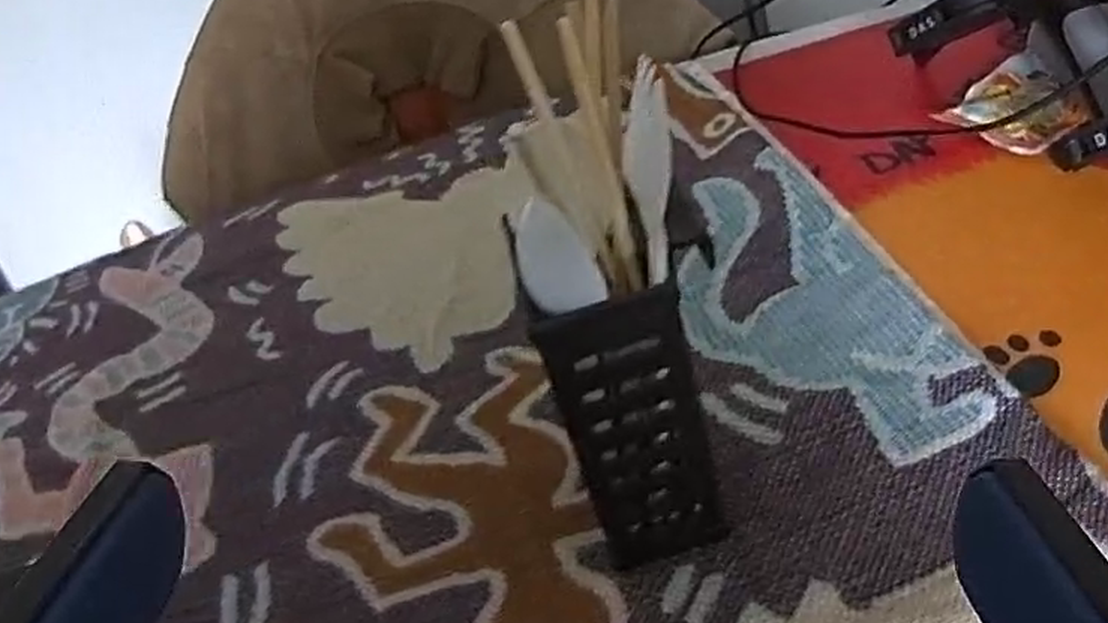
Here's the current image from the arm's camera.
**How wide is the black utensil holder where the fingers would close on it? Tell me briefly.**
Just about 0.043 meters.

